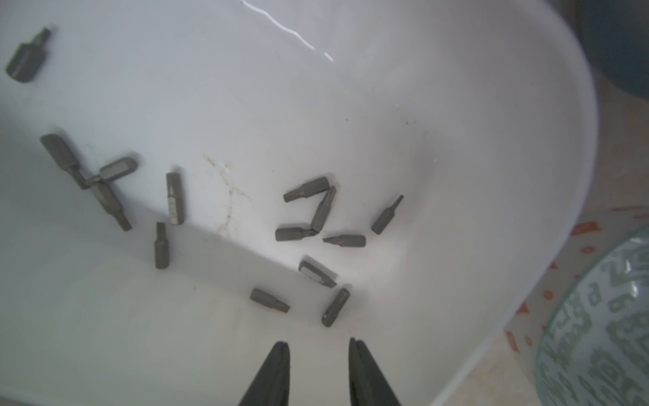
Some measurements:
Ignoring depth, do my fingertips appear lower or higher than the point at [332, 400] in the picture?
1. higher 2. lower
1. higher
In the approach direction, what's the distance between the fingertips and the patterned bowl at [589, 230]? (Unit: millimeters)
32 mm
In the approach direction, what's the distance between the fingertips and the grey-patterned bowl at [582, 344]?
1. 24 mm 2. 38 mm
2. 38 mm
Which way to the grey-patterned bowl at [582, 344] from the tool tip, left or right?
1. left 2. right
2. right
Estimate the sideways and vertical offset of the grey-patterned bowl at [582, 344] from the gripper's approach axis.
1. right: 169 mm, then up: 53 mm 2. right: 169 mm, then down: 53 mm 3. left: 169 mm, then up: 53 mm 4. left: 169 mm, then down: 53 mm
2. right: 169 mm, then down: 53 mm
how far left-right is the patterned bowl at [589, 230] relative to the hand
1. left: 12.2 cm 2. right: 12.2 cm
2. right: 12.2 cm
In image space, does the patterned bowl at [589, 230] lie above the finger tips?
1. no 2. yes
2. yes
